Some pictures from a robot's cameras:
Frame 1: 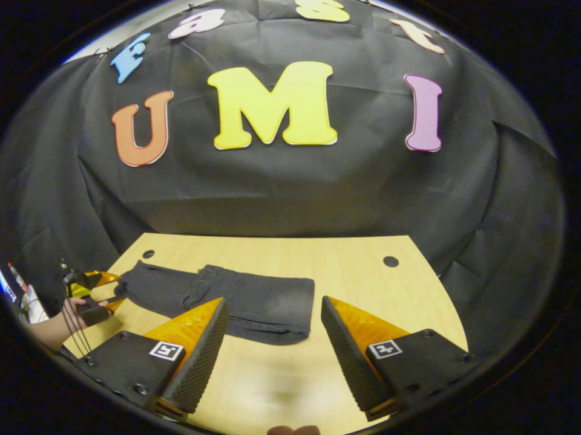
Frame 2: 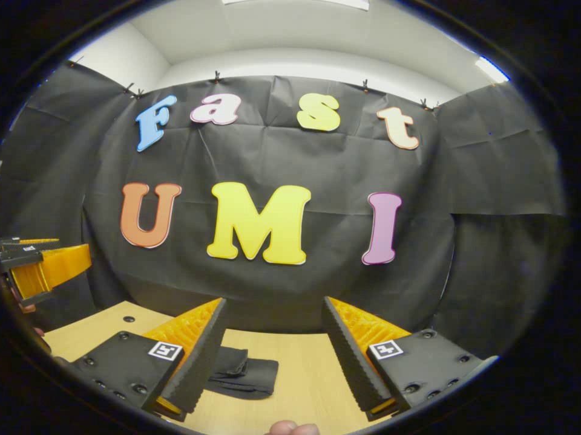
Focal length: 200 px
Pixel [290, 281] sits 0.66 m from the camera.
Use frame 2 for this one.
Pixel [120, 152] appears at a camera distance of 0.66 m.
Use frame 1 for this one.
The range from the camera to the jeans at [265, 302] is 0.42 m.
